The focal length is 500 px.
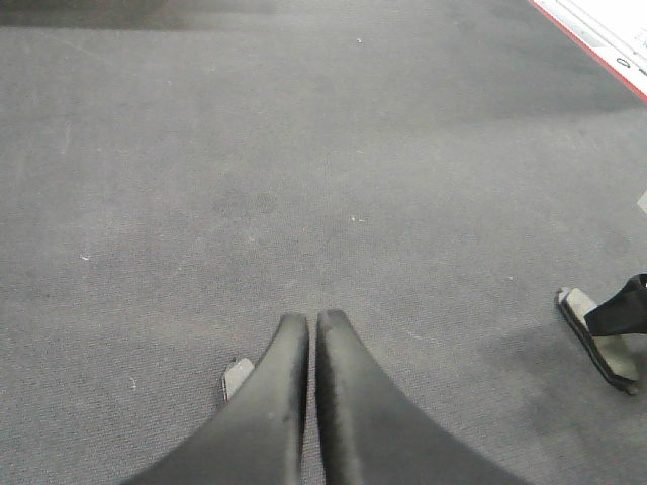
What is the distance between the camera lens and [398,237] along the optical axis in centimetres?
54.5

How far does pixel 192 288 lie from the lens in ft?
1.51

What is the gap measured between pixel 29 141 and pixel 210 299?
294mm

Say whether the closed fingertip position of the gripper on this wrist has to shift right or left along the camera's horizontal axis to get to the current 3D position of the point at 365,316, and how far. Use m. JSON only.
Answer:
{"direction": "right", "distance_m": 0.049}

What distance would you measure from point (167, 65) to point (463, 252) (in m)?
0.48

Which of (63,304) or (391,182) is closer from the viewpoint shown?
(63,304)

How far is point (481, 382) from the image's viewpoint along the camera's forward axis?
1.449ft

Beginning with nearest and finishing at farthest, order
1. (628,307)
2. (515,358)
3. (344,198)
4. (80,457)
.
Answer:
(80,457)
(628,307)
(515,358)
(344,198)

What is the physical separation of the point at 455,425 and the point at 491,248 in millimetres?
215

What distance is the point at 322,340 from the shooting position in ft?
0.34

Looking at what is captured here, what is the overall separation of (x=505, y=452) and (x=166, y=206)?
1.274 ft

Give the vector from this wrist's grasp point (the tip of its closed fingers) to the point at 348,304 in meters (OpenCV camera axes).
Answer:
(0.034, 0.050, 0.356)

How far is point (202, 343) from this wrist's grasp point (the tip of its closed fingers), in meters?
0.33

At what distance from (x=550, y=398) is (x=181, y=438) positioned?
31.4 centimetres

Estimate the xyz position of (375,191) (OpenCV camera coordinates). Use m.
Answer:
(0.075, -0.035, 0.591)

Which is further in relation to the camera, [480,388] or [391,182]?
[391,182]

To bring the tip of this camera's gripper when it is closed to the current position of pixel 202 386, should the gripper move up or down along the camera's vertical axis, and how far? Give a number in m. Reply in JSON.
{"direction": "down", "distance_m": 0.103}

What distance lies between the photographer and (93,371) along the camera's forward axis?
1.298 ft

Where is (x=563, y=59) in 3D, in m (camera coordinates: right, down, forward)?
(0.361, -0.233, 0.723)

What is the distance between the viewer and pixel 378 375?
85 mm

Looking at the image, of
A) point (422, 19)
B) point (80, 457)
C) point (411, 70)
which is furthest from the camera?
point (422, 19)

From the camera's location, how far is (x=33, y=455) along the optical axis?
350 mm

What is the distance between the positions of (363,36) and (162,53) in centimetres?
33.8

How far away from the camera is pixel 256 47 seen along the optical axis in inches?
30.55

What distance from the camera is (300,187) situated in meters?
0.58

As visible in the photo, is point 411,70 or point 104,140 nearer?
point 104,140

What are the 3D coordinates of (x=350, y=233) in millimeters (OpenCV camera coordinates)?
(41, 14, 538)
